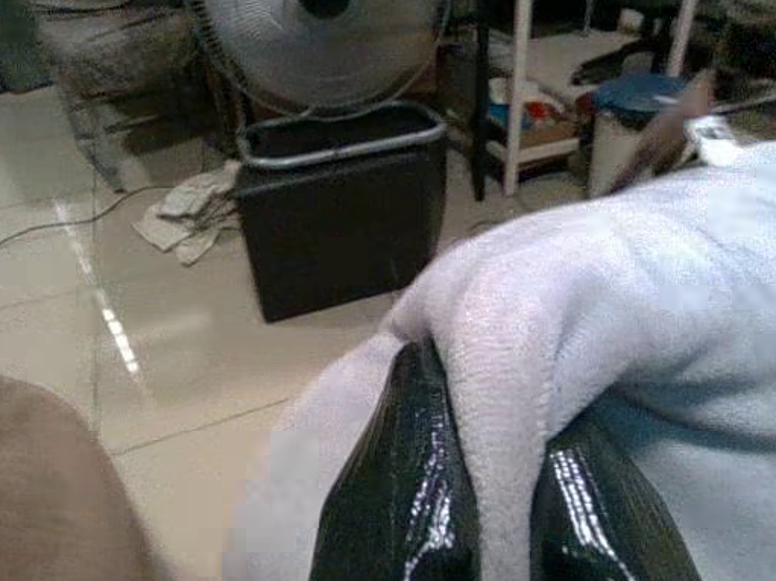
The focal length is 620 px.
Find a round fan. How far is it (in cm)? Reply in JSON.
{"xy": [322, 32], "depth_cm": 102.4}
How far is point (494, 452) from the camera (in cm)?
6.8
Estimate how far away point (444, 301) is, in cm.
8.5
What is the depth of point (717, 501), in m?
0.100
